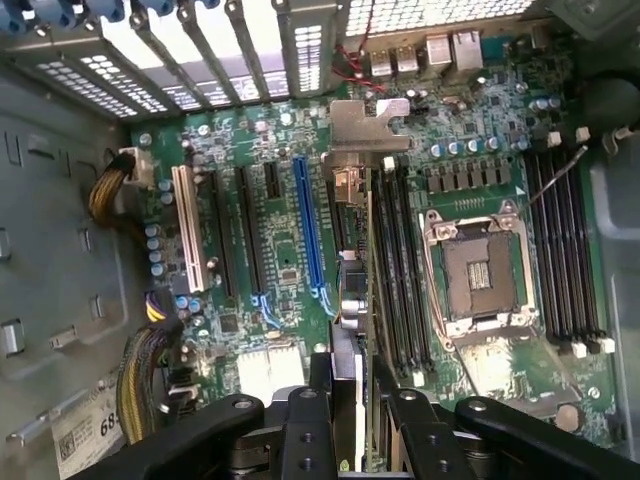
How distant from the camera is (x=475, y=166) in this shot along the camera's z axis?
0.916ft

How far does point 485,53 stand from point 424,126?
63mm

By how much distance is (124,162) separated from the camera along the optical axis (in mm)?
222

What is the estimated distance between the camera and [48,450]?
6.73 inches

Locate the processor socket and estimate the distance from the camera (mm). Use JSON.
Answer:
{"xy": [480, 264], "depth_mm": 281}

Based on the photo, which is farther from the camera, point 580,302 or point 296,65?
point 580,302

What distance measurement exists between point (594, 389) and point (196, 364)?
290 millimetres

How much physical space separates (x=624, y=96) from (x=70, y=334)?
346mm

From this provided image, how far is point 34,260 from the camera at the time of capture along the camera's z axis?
0.178m

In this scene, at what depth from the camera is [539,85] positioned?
11.01 inches

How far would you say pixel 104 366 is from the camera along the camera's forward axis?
0.723ft

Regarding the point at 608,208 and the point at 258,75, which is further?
the point at 608,208

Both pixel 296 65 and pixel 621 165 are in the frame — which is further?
pixel 621 165

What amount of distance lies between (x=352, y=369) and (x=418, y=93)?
207 mm

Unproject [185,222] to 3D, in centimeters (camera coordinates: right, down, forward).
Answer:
(-9.1, -1.5, 26.7)

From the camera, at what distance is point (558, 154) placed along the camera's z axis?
27.5 centimetres

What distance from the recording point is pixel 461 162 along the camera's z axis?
10.99 inches

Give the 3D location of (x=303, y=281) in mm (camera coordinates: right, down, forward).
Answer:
(-11, 26, 281)

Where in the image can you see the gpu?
(362, 260)
